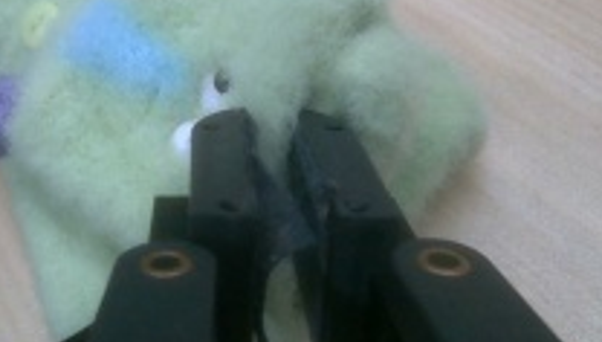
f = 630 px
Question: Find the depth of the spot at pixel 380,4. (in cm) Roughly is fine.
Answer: 11 cm.

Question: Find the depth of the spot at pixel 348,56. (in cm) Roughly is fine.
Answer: 10 cm.

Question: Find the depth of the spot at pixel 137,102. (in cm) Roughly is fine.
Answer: 10 cm.

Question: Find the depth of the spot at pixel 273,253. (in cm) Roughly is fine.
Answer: 9 cm.

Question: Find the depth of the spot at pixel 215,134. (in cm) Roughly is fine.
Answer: 9 cm.

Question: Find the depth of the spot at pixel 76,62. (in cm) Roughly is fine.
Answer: 12 cm.

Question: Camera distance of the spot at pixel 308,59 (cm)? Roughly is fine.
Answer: 10 cm.

